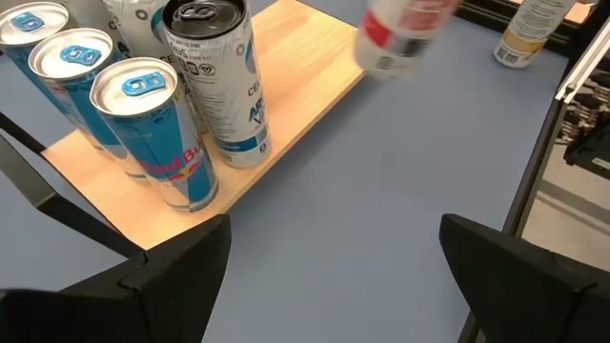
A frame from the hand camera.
Q: At what distance from the camera does the spot at (284, 29) appear?
A: 42.7 cm
Q: What's the depth of the spot at (437, 55) in this frame?
A: 48.3 cm
Q: Tell me the distance from the viewpoint to the spot at (562, 153).
A: 62.5 cm
Q: Does the spot at (320, 208) sit beyond the 20 cm mark from the camera? True or false?
A: True
Q: What depth does the camera see the spot at (332, 289) at?
A: 28.7 cm
Q: Camera distance of the spot at (238, 84)?
A: 21.9 cm
